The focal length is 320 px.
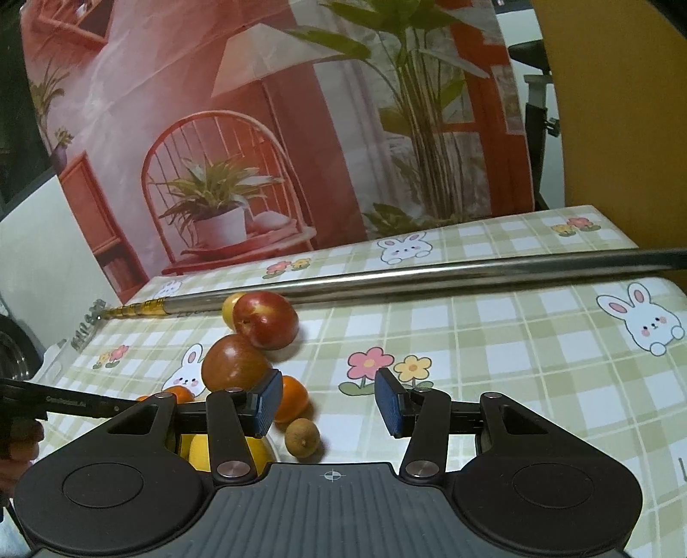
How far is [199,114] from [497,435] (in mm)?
775

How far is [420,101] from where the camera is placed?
0.534m

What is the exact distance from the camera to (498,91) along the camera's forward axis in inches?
19.29

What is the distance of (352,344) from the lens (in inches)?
12.44

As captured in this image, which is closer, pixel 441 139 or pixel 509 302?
pixel 509 302

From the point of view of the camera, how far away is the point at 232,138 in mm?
627

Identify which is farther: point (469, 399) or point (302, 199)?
point (302, 199)

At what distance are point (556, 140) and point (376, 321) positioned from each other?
2.886ft

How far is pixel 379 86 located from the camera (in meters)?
0.529

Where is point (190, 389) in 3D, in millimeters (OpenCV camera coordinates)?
(-161, 102, 334)

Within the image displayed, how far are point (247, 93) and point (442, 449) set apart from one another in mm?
713

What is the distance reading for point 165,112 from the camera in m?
0.594

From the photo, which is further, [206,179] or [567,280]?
[206,179]

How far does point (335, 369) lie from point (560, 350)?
8.15 inches

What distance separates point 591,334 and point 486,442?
0.245m

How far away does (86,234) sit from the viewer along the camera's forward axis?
832mm

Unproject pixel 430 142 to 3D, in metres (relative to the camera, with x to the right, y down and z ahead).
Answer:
(0.204, -0.325, 0.584)

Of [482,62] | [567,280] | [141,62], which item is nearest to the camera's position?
[567,280]

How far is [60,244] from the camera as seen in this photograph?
1.089 m

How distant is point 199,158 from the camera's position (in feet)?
2.166

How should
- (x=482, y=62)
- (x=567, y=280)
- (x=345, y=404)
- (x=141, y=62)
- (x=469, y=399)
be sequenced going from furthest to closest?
(x=141, y=62) > (x=482, y=62) > (x=567, y=280) > (x=345, y=404) > (x=469, y=399)

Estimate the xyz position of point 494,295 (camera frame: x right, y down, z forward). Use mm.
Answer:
(170, -5, 304)

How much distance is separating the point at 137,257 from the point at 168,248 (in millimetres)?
140
